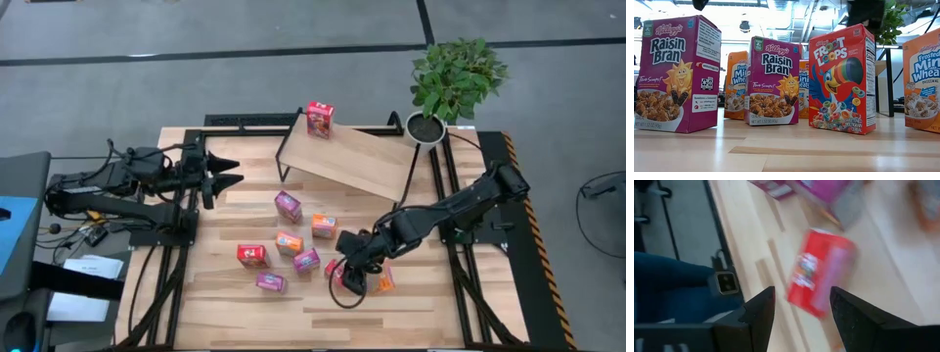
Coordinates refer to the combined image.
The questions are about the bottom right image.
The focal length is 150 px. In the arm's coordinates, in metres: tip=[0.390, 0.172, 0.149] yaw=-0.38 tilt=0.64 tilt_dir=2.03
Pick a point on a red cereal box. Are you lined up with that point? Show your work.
Red cereal box: pixel (822, 273)
Spot straight below the gripper: (814, 290)
Offset right in the picture ≈ 0.005 m
Offset up in the picture ≈ 0.014 m
Picture right, in the arm's axes = (cos(yaw), sin(yaw)) = (cos(-0.38), sin(-0.38)) = (0.929, -0.371)
Picture up, in the arm's axes = (-sin(yaw), cos(yaw)) = (0.371, 0.929)
Move = offset right · picture right + offset up · picture up = 0.005 · (0.929, -0.371) + 0.014 · (0.371, 0.929) = (0.010, 0.011) m
New position = tip + move = (0.390, 0.172) + (0.010, 0.011) = (0.400, 0.183) m
Length of the move = √(0.010² + 0.011²) = 0.015 m
Lined up (within 0.02 m)? 0.015 < 0.02, so yes
